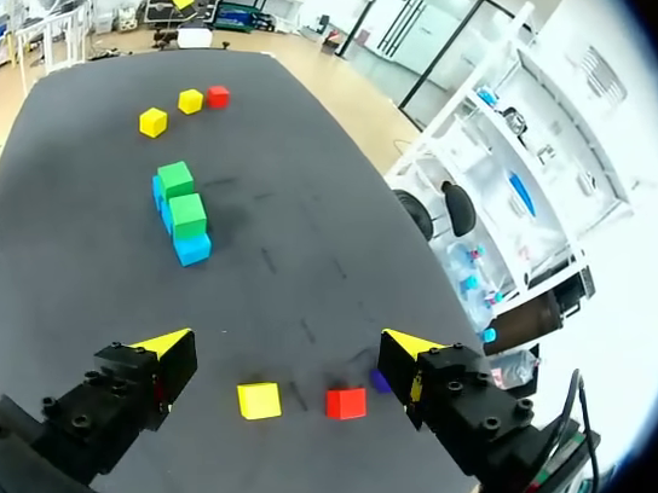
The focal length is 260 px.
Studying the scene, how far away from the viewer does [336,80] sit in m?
2.500

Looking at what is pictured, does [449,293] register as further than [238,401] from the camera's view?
Yes

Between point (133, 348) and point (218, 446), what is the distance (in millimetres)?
178

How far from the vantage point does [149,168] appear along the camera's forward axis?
25.6 centimetres

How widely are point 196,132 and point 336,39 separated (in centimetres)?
377.7

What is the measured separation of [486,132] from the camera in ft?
4.366

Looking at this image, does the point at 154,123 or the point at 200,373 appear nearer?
the point at 200,373

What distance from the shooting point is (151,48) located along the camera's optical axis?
1.547 metres

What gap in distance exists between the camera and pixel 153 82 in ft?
1.080

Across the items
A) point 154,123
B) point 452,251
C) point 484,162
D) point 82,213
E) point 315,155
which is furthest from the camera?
point 484,162

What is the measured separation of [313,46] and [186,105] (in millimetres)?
3805

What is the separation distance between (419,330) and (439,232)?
3.464ft

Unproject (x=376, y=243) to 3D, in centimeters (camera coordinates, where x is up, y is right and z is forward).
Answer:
(0.4, 7.2, 38.3)

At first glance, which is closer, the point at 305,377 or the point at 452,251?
the point at 305,377

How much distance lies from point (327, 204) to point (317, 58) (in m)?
3.320

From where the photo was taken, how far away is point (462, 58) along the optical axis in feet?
6.411

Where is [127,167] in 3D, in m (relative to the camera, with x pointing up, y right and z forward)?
(0.103, -0.253, 0.239)

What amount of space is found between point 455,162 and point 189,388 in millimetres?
1524

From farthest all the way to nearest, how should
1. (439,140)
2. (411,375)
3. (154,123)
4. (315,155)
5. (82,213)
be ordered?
1. (439,140)
2. (315,155)
3. (154,123)
4. (82,213)
5. (411,375)

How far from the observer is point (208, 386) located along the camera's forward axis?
188 mm

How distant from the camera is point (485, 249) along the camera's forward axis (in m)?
1.412

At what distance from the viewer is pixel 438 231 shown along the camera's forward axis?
4.213 ft

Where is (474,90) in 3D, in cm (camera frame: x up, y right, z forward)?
(86.2, 85.4, 106.6)
